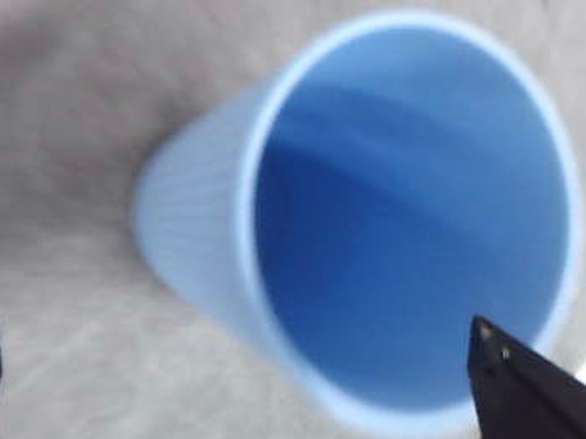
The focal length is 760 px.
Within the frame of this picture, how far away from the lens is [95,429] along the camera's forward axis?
0.769 feet

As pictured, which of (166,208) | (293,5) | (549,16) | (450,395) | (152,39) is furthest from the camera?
(549,16)

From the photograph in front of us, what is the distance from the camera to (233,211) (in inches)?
5.14

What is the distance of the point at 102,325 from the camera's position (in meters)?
0.235

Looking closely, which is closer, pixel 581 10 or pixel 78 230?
pixel 78 230

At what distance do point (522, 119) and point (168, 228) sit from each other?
0.085 meters

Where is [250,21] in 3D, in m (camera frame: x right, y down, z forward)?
(-0.014, -0.069, 0.261)

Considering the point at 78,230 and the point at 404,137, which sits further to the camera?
the point at 78,230

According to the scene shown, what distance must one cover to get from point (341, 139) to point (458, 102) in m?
0.057

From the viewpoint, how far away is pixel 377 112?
196 mm

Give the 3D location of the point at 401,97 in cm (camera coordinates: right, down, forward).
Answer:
(2.6, -2.9, 18.3)

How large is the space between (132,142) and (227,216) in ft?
0.381

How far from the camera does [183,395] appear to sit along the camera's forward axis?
0.814 ft

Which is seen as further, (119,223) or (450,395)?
(119,223)

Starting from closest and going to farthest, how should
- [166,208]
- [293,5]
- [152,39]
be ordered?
[166,208] < [152,39] < [293,5]

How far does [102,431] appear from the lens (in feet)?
0.772

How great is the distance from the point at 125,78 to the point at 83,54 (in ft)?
0.050

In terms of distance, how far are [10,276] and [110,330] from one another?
0.114ft

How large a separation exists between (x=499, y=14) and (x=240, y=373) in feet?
0.581

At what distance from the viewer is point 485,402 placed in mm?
118

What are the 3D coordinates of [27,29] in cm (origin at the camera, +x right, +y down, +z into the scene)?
(-8.0, -5.8, 22.5)

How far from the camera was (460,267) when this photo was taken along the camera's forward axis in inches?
7.07

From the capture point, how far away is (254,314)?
0.128 meters
